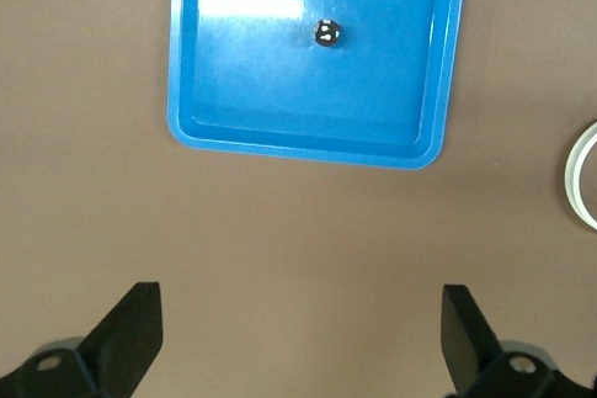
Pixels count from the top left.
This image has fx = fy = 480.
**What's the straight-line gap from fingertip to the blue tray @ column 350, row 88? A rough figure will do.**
approximately 17 inches

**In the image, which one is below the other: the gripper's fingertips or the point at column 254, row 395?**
the point at column 254, row 395

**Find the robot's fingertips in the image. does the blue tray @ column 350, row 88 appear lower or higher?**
higher

